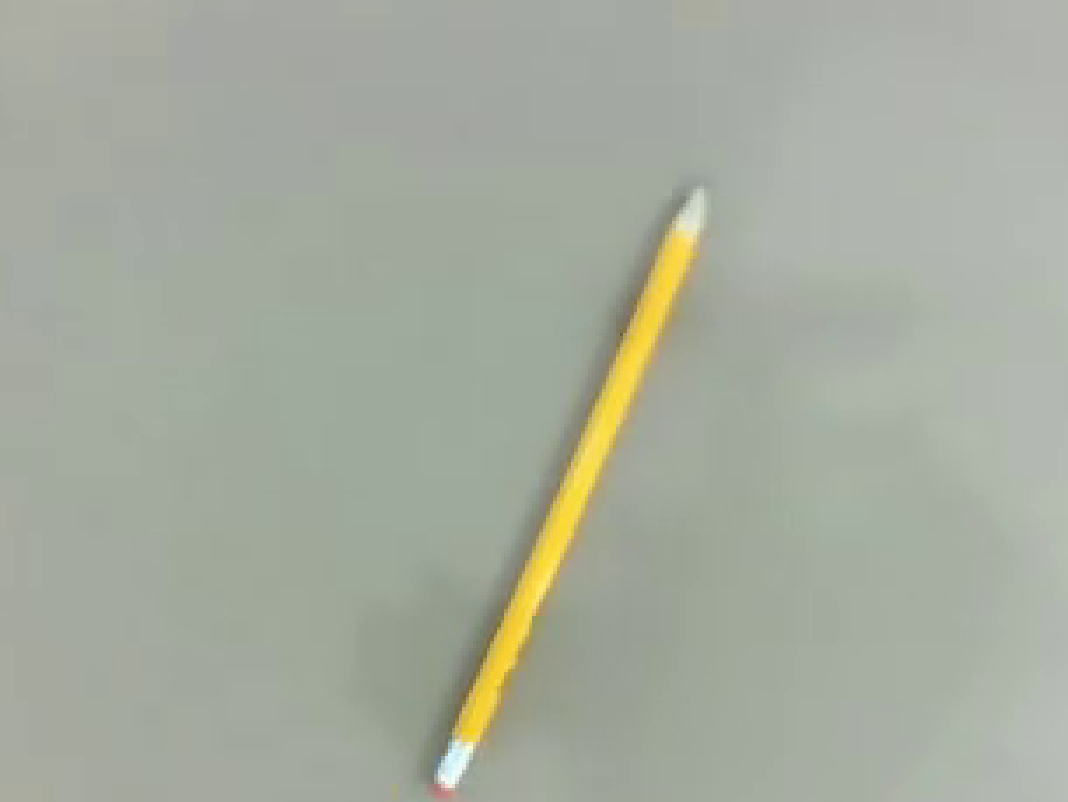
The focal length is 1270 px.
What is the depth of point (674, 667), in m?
0.35
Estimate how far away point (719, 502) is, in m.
0.35
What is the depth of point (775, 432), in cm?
34.5
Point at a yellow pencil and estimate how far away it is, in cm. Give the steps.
Pixel: (569, 488)
Edge pixels: (444, 793), (702, 194)
Size in the image = sqrt((702 - 444)^2 + (793 - 194)^2) = 652 px
True size: about 17.9 cm
Distance from the camera = focal length * true size / size in the image = 1270 * 17.9 / 652 = 34.9 cm
